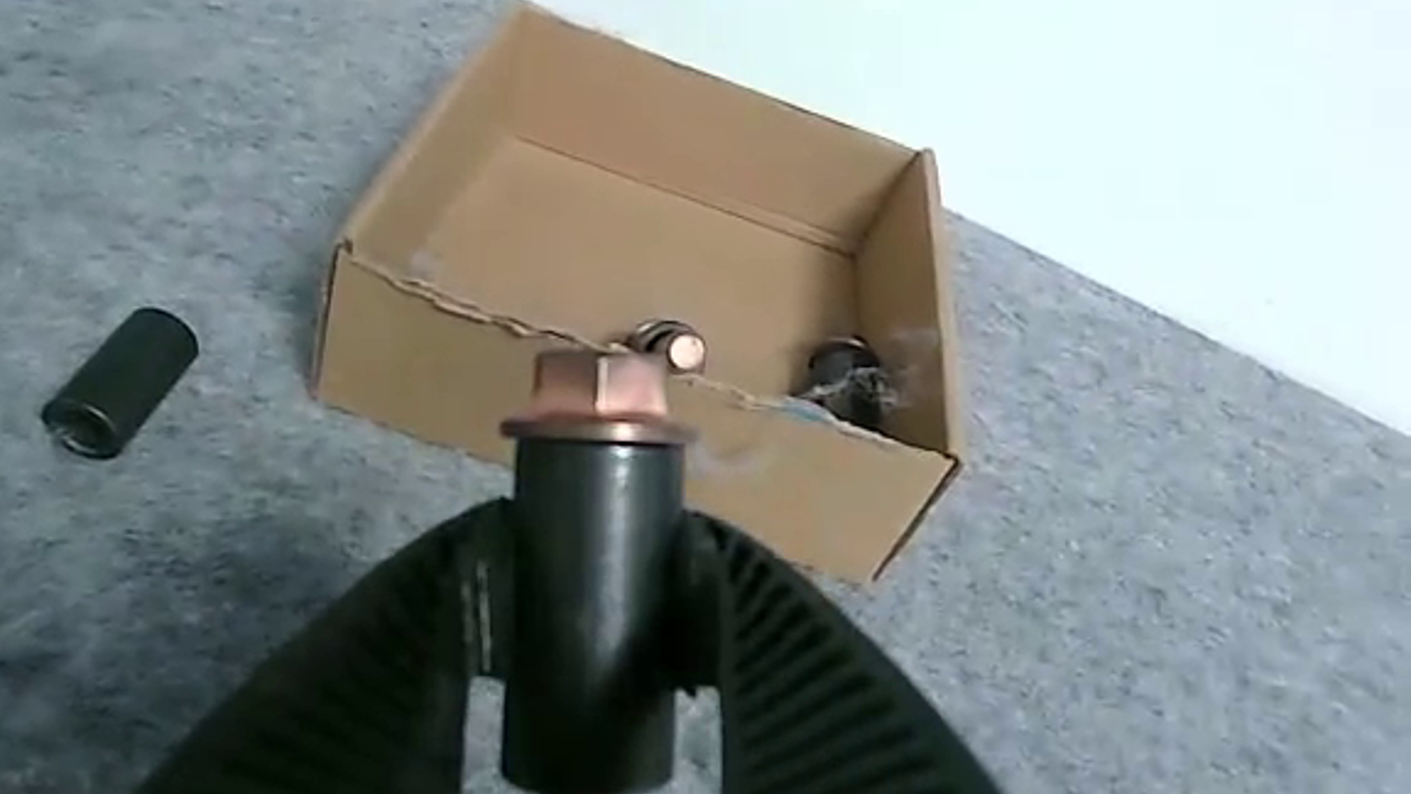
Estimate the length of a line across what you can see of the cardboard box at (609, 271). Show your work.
Actual size ~ 14.8 cm
Edges: (373, 186), (954, 396)
Size in the image = sqrt((954 - 373)**2 + (396 - 186)**2) = 618 px
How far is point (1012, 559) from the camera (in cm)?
30.8
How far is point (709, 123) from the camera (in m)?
0.38
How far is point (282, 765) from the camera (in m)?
0.08
